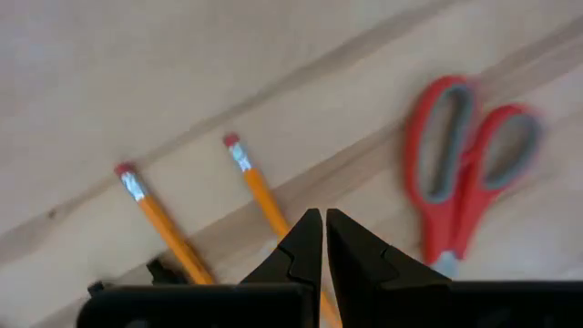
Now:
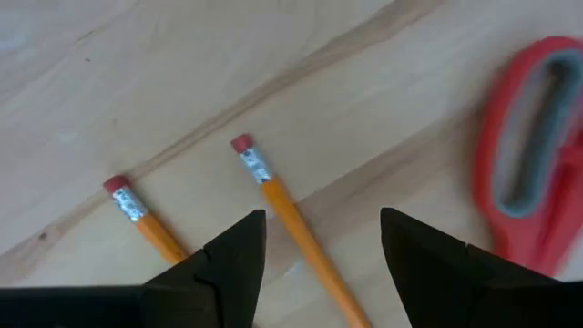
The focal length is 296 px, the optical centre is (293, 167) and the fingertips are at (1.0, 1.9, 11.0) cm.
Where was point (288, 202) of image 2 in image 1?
[265, 189]
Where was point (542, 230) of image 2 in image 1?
[456, 214]
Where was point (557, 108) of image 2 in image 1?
[459, 124]
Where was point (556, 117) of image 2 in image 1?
[458, 130]
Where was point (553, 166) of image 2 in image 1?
[459, 166]
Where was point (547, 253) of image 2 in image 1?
[460, 231]
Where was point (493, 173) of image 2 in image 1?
[418, 172]
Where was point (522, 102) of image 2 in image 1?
[436, 120]
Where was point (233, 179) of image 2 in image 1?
[220, 169]
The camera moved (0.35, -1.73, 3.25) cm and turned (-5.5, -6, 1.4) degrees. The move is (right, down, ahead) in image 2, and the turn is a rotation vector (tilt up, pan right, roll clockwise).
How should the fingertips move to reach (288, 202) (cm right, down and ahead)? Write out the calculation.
Match in image 1: (265, 189)
Lens distortion: small
Without the rotation = (265, 189) rotated by (5.5, 6, -1.4) degrees = (296, 161)
Parallax in y = 161 − 202 = -41 px
Pixels from centre = 161 − 167 = -6 px
Depth = (focal length × move down − pixels from centre × move ahead) ÷ parallax = (296 × (-1.73) − (-6) × 3.25) ÷ (-41) = (-512.08 − (-19.5)) ÷ (-41) = -492.58 ÷ (-41) = 12.0 cm
Right of the camera = (x − centre x) × depth ÷ focal length = (288 − 293) × 12.0 ÷ 296 = -0.2 cm
Down from the camera = (y − centre y) × depth ÷ focal length = (202 − 167) × 12.0 ÷ 296 = 1.4 cm
From the fingertips = (right, down, depth) − fingertips = (-0.2, 1.4, 12.0) − (1.0, 1.9, 11.0) = (-1.2, -0.5, 1.0) cm
If I closed now, would that point be between the fingertips? maybe
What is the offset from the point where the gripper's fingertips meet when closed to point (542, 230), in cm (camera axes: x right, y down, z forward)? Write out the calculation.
Match in image 1: (456, 214)
Lens distortion: small
Without the rotation = (456, 214) rotated by (5.5, 6, -1.4) degrees = (498, 183)
Parallax in y = 183 − 230 = -47 px
Pixels from centre = 183 − 167 = 16 px
Depth = (focal length × move down − pixels from centre × move ahead) ÷ parallax = (296 × (-1.73) − 16 × 3.25) ÷ (-47) = (-512.08 − 52) ÷ (-47) = -564.08 ÷ (-47) = 12.0 cm
Right of the camera = (x − centre x) × depth ÷ focal length = (542 − 293) × 12.0 ÷ 296 = 10.1 cm
Down from the camera = (y − centre y) × depth ÷ focal length = (230 − 167) × 12.0 ÷ 296 = 2.6 cm
From the fingertips = (right, down, depth) − fingertips = (10.1, 2.6, 12.0) − (1.0, 1.9, 11.0) = (9.1, 0.7, 1.0) cm
If I closed now, would that point be between the fingertips? no
